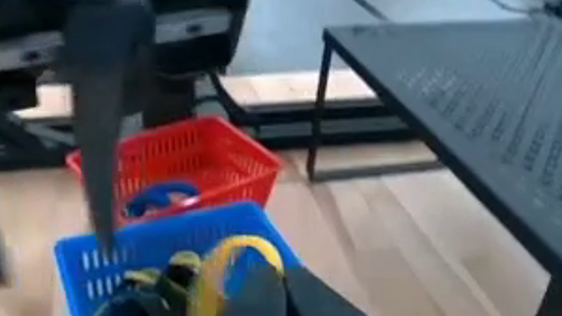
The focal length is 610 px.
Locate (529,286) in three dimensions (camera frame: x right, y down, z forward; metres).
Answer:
(0.197, 0.103, 0.499)

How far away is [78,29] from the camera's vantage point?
0.190 meters

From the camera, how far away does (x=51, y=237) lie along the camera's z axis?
499 mm

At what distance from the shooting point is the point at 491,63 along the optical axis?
0.487 m

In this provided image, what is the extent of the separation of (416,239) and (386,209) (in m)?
0.047

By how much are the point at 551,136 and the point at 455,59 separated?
0.120 meters

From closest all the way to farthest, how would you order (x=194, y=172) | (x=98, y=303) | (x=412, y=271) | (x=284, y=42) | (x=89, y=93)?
(x=89, y=93), (x=98, y=303), (x=412, y=271), (x=194, y=172), (x=284, y=42)

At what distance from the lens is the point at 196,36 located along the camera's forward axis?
0.234m

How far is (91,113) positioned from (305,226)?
1.216 ft

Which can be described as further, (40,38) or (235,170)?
(235,170)

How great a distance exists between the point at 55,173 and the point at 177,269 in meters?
0.233

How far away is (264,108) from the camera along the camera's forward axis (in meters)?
0.693

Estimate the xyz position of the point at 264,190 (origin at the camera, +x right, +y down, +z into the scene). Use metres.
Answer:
(-0.015, 0.028, 0.515)

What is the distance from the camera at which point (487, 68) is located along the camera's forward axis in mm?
476

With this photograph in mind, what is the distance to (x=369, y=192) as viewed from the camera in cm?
59.8

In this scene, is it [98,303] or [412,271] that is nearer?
[98,303]

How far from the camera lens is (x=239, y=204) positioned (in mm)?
465
